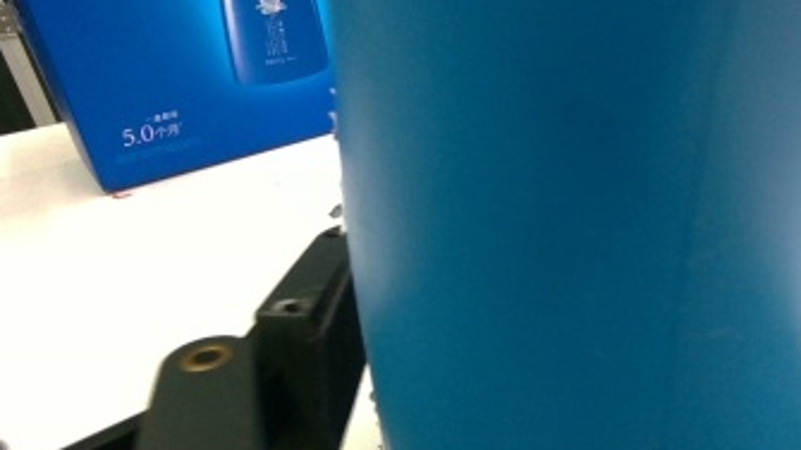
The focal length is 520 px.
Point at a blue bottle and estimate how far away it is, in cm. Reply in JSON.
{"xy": [271, 17], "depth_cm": 33.6}
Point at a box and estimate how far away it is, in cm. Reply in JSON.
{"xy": [173, 29], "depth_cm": 30.4}
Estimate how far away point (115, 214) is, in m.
0.29
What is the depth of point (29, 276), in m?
0.23
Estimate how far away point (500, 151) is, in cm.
4.5
